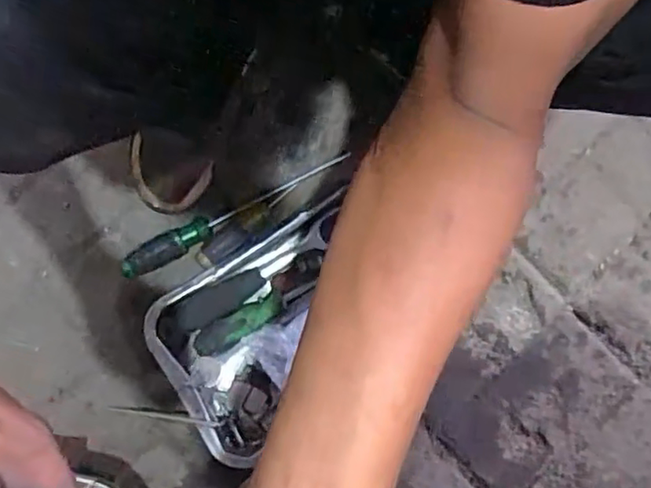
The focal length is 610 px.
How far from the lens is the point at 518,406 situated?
26.64 inches

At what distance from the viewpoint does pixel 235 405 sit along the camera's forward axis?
25.88 inches

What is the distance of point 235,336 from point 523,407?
0.328 meters

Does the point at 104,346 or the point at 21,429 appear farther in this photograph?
the point at 104,346

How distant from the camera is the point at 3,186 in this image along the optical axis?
2.348 ft

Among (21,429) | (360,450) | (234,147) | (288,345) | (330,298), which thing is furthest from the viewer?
(234,147)

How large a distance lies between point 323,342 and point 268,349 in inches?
14.54

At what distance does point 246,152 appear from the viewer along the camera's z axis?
0.716 m

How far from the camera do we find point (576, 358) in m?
0.680

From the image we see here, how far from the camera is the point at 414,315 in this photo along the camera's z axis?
0.284 m

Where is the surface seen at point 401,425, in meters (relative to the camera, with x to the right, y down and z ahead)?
(0.035, 0.083, 0.278)

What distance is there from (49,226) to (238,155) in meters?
0.235

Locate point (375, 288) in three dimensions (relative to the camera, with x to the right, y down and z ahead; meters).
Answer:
(0.024, 0.021, 0.291)

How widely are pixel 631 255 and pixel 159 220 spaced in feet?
1.823

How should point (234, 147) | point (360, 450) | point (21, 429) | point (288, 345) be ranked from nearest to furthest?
point (21, 429), point (360, 450), point (288, 345), point (234, 147)

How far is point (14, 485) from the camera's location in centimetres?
23.2

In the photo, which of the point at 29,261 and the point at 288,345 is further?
the point at 29,261

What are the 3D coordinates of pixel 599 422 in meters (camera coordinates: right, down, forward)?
(0.301, 0.196, 0.667)

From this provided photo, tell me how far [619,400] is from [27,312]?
2.238 feet

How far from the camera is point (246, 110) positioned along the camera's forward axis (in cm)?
70.9

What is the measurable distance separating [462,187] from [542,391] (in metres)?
0.459

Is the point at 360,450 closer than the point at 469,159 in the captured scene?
Yes

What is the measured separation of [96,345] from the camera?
0.696 meters
